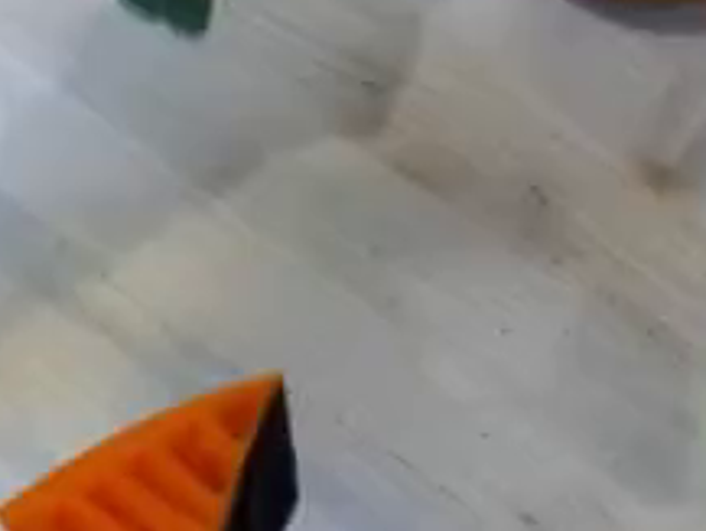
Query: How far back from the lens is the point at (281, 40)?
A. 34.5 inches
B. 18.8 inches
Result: B.
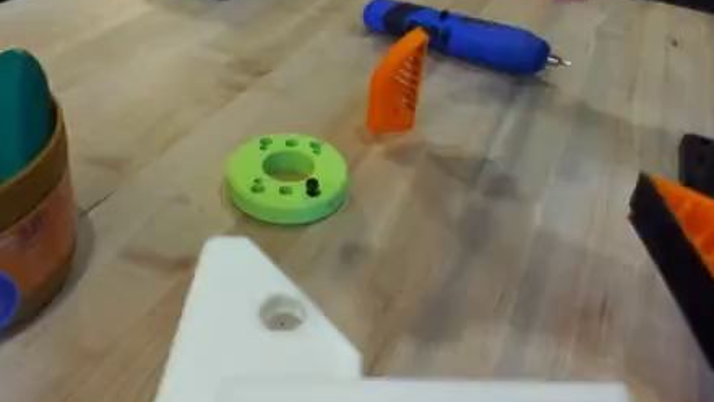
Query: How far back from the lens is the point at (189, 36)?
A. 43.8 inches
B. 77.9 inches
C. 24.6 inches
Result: C.
